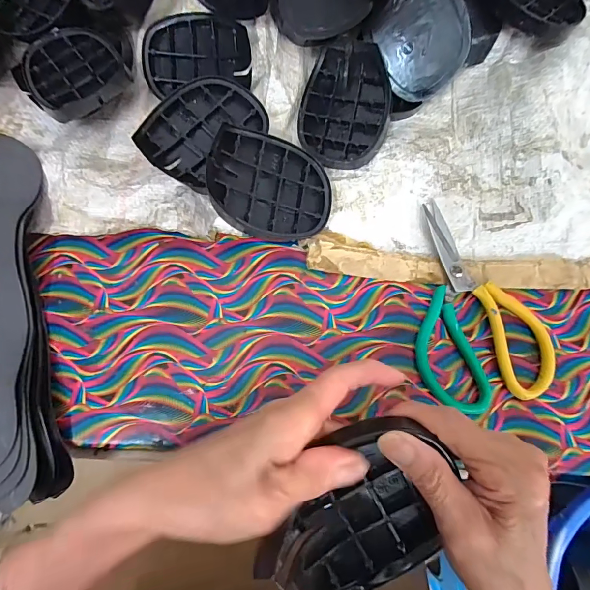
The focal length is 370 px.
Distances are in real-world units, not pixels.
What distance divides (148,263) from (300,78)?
0.246 m

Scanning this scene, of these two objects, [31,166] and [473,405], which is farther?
[31,166]

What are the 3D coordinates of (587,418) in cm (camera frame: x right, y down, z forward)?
(24.6, 10.4, 31.4)

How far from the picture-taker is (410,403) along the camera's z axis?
226mm

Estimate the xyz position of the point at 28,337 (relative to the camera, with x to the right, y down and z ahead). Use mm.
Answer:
(-218, 34, 306)

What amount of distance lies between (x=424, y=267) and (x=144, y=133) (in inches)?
10.71

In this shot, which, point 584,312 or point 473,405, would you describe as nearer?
point 473,405

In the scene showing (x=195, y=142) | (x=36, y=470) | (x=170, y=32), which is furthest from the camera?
(x=170, y=32)

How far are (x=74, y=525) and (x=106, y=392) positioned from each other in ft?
0.419

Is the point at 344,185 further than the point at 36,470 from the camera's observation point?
Yes

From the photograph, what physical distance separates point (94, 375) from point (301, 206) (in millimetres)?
230

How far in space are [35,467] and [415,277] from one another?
0.348m

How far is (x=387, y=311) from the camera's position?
13.14 inches

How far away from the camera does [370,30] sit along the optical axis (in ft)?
1.203

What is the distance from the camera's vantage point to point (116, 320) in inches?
12.80

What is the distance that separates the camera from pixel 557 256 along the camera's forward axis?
1.129 feet

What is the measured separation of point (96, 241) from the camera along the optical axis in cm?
34.7

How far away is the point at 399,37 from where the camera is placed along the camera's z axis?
36.2 centimetres

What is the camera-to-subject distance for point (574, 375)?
32.6 cm

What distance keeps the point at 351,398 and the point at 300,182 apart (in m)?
0.198

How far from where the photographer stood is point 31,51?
37.2cm

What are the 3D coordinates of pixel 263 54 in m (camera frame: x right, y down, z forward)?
(-0.031, -0.239, 0.370)

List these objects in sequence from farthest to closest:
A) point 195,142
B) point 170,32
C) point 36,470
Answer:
1. point 170,32
2. point 195,142
3. point 36,470
